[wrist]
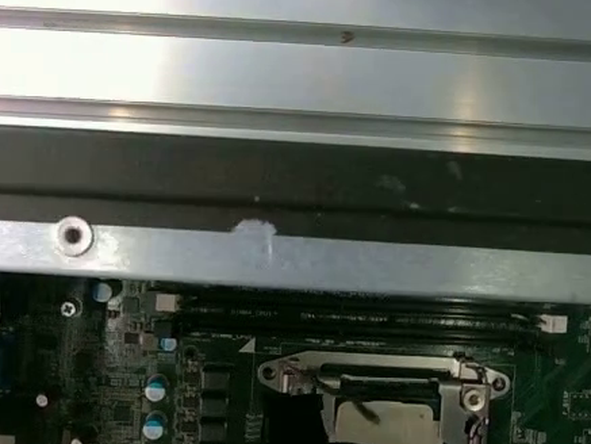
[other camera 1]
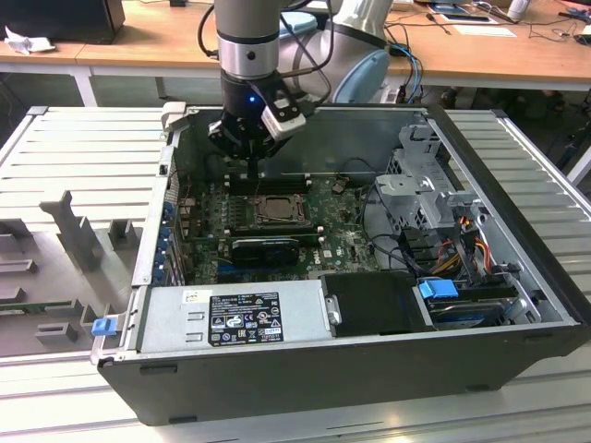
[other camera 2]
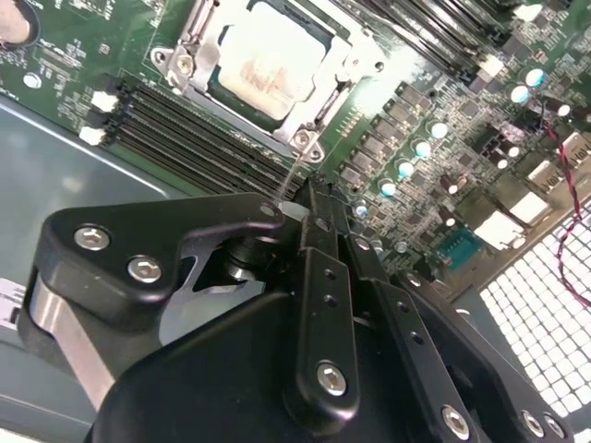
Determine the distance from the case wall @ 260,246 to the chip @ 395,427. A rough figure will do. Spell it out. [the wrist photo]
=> Seventeen centimetres.
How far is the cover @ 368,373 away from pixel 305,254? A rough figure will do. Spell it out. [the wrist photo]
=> Sixteen centimetres.
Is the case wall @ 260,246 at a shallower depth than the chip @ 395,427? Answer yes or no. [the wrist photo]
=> Yes.
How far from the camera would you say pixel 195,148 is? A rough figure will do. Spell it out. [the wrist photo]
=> Seven centimetres.
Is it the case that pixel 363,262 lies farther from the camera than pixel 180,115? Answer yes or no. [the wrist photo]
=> No.
